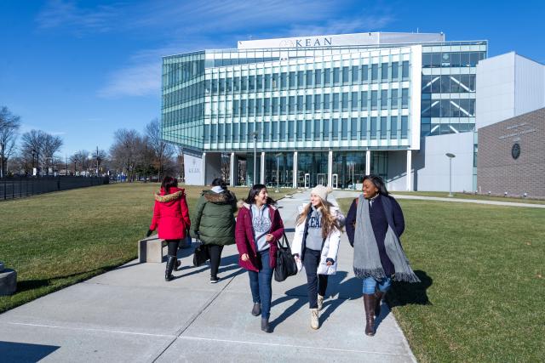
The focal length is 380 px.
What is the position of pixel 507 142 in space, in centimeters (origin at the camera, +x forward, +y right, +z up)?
(3709, 2286, 380)

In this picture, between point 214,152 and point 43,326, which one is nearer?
point 43,326

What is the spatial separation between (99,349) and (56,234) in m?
8.98

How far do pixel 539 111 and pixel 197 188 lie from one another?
36.4 meters

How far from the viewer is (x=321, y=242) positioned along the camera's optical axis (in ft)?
15.4

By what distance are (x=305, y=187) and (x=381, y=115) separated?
15.7 m

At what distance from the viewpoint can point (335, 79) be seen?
171ft

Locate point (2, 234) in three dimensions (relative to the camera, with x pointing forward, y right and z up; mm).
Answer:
(11430, -8063, -1579)

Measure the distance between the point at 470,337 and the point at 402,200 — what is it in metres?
26.9

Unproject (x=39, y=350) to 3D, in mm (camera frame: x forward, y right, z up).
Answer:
(3742, -2281, -1660)

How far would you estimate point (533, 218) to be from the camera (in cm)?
1722

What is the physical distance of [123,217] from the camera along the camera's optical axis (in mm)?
16219

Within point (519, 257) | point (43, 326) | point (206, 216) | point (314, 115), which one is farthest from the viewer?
point (314, 115)

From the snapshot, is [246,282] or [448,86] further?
[448,86]

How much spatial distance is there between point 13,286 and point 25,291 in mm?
188

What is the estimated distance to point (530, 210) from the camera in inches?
841

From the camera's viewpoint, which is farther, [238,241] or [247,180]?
[247,180]

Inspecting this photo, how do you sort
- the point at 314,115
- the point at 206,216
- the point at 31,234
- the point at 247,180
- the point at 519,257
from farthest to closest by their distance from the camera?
the point at 247,180 > the point at 314,115 > the point at 31,234 > the point at 519,257 > the point at 206,216

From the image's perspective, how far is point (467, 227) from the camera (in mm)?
13961

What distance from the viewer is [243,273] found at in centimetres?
716

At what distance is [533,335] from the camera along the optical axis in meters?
4.36

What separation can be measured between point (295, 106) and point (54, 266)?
48.9 meters

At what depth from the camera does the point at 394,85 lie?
4934cm
